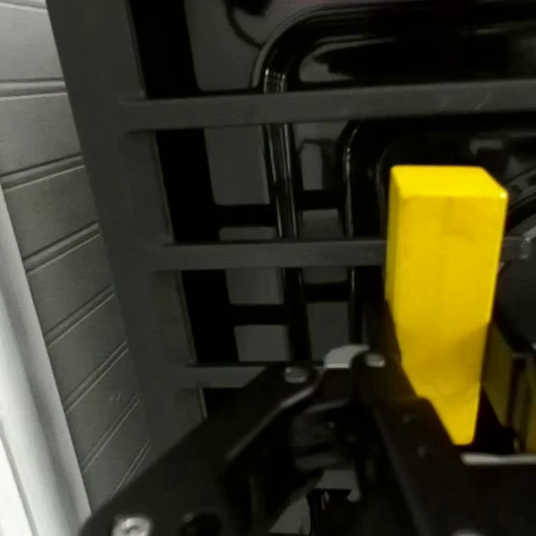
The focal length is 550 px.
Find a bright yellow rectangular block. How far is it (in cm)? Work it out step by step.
Position in the image: (446, 198)
Edge pixels: (385, 297), (490, 308)
Size in the image = sqrt((490 - 385)**2 + (308 - 297)**2) = 106 px
Real size ~ 2.9 cm
Depth = focal length * real size / size in the image = 550 * 2.9 / 106 = 15.0 cm
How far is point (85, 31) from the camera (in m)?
0.173
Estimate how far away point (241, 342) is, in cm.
24.9
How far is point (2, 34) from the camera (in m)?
0.269
